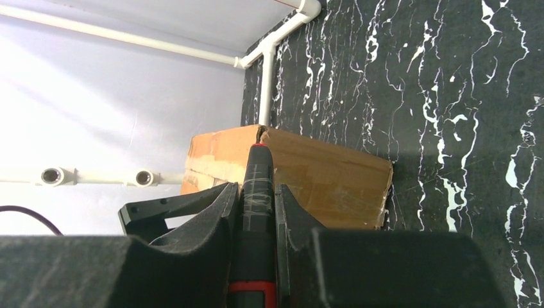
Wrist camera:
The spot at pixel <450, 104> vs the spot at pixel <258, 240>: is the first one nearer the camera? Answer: no
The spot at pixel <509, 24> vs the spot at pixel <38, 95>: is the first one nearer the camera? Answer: yes
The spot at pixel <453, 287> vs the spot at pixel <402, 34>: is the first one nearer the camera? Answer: yes
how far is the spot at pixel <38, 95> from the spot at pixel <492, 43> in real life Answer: about 960mm
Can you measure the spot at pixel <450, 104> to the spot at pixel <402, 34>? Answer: about 131mm
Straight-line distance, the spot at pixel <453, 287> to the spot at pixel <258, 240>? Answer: about 82mm
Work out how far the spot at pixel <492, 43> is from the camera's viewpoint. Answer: about 283mm
